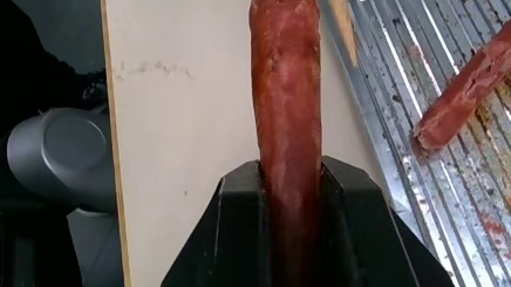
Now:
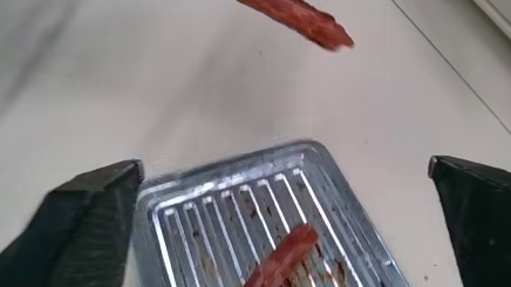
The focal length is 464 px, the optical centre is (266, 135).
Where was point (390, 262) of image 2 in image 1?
out of view
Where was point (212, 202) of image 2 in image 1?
out of view
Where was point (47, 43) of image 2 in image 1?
out of view
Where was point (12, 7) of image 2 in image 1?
out of view
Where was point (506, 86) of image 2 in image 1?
out of view
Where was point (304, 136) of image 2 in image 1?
out of view
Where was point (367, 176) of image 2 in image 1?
out of view
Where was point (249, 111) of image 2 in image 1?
out of view
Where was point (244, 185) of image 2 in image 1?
out of view
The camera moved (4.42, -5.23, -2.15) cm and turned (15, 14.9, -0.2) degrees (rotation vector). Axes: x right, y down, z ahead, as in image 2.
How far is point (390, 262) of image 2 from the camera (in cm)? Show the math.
Same point in image 1: out of view, so can't triangulate
Estimated depth ≈ 26.2 cm
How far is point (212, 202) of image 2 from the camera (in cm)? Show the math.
Same point in image 1: out of view, so can't triangulate
Estimated depth ≈ 28.8 cm
